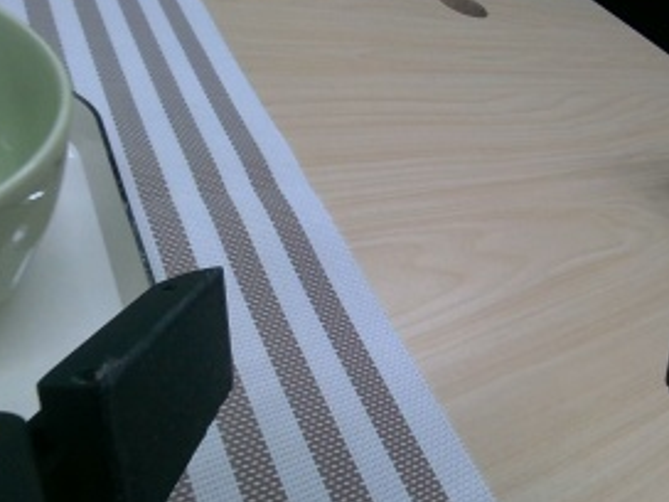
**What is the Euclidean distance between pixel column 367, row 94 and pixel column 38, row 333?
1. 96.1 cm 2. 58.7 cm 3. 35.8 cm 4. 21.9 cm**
4

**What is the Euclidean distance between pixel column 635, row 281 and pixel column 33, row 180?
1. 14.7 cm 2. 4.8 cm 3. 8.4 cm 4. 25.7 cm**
4

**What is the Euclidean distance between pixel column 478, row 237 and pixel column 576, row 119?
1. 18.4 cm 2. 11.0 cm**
1

